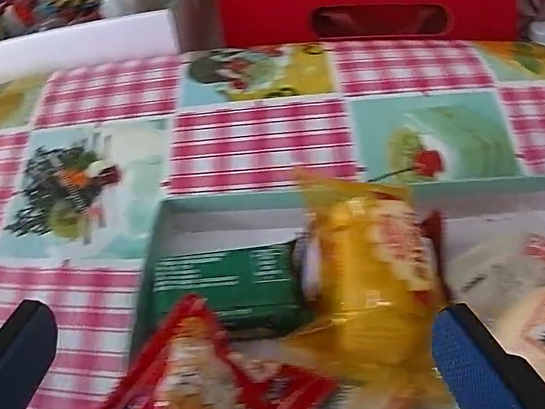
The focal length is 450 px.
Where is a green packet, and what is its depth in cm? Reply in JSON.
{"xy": [250, 288], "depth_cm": 21.5}
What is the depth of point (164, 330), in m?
0.197
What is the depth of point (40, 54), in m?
0.409
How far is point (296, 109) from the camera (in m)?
0.324
